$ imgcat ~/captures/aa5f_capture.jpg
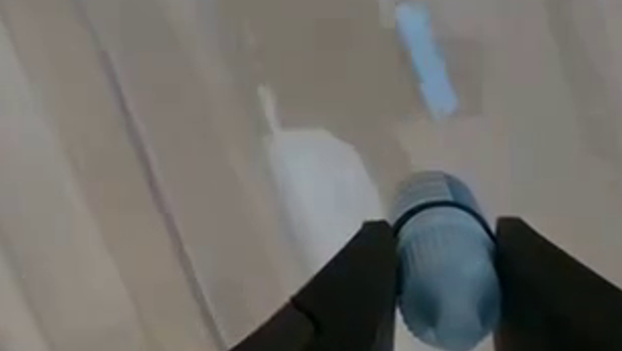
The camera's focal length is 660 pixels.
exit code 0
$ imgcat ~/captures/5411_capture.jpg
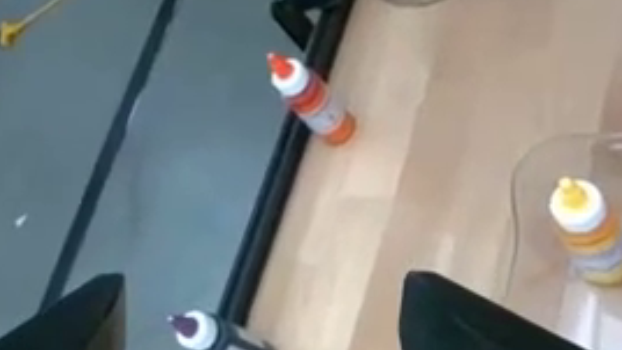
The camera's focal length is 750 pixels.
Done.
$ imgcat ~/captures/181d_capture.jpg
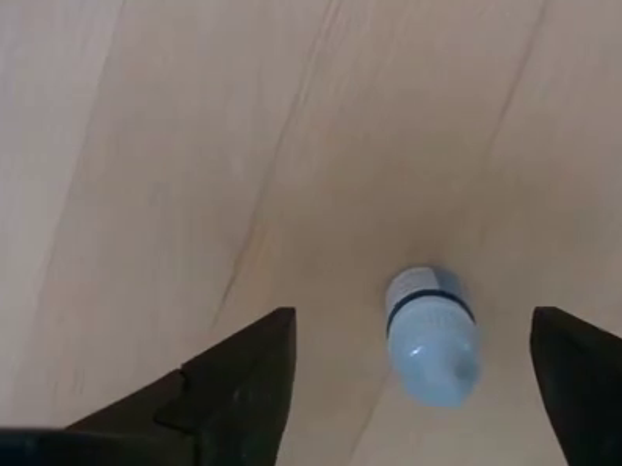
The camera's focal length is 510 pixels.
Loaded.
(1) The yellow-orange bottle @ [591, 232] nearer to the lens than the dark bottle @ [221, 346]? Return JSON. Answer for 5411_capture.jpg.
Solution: {"answer": true}
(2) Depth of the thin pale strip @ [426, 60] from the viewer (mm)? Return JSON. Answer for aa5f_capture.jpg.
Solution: {"answer_mm": 213}
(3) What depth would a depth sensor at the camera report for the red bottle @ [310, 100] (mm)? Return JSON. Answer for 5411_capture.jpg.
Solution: {"answer_mm": 631}
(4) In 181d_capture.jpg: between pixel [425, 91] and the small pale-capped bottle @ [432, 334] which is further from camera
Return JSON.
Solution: {"answer": "pixel [425, 91]"}
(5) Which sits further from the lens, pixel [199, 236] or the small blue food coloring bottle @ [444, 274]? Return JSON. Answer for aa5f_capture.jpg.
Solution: {"answer": "pixel [199, 236]"}
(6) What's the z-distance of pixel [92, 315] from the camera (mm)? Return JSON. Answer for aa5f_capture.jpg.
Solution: {"answer_mm": 234}
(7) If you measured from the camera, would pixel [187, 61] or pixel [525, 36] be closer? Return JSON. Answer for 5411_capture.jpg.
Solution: {"answer": "pixel [525, 36]"}
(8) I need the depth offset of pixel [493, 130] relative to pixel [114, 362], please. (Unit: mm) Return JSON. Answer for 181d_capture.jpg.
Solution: {"answer_mm": -24}
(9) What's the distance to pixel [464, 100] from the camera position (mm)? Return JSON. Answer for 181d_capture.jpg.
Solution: {"answer_mm": 121}
